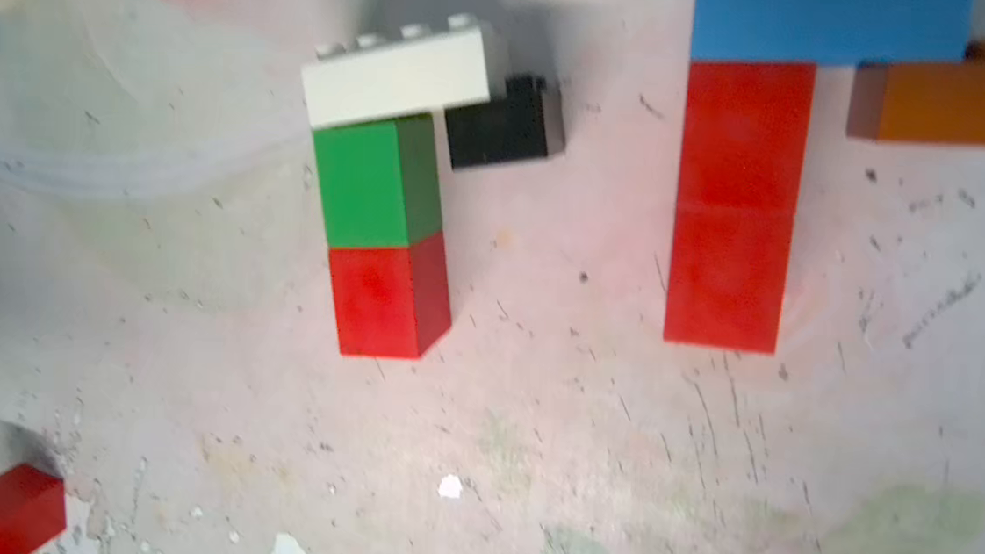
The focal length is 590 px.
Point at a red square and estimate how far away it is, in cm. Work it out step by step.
Pixel: (384, 281)
Edges: (335, 305), (448, 293)
Size in the image = sqrt((448 - 335)^2 + (305 - 293)^2) = 114 px
Real size ≈ 4.3 cm
Distance from the camera = focal length * real size / size in the image = 590 * 4.3 / 114 = 22.3 cm
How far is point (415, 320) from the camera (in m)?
0.212
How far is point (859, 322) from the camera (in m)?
0.198
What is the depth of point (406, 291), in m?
0.209
